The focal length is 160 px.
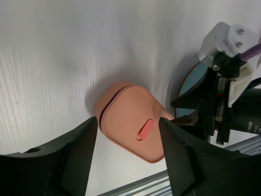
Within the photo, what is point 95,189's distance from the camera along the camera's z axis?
0.35 meters

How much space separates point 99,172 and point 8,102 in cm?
22.1

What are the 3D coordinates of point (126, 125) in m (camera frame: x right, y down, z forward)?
(-0.008, 0.044, 0.271)

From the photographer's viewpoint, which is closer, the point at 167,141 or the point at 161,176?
the point at 167,141

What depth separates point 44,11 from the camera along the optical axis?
209 mm

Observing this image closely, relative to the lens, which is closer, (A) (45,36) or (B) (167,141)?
(B) (167,141)

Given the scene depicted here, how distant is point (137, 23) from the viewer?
27.3cm

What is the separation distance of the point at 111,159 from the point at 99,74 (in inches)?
7.33

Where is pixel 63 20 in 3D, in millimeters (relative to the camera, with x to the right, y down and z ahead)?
(-95, -112, 222)

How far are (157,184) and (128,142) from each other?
0.25 meters

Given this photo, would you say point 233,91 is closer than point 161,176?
Yes

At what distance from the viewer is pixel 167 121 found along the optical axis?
129 mm

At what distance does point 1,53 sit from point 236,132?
70.8cm

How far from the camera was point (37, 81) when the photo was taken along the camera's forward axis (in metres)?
0.23

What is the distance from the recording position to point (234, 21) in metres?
0.39

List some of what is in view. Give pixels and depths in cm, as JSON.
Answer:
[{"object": "lid", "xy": [128, 122], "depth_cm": 27.1}]

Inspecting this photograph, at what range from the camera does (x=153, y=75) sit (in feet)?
1.07

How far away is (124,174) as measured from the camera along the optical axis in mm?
379
